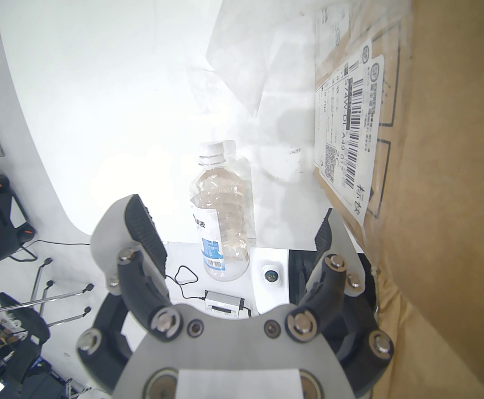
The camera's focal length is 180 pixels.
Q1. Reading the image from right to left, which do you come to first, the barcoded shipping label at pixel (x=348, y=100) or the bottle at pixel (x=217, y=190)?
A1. the barcoded shipping label

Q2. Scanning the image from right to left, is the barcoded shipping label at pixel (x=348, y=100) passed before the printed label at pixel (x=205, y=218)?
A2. yes

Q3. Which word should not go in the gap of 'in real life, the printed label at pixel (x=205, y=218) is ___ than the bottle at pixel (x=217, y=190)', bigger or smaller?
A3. bigger

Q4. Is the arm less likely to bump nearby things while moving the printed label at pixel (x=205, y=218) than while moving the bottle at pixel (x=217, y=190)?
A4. yes

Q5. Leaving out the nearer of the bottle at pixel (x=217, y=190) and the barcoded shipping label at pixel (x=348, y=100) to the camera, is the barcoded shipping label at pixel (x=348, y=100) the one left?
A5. no

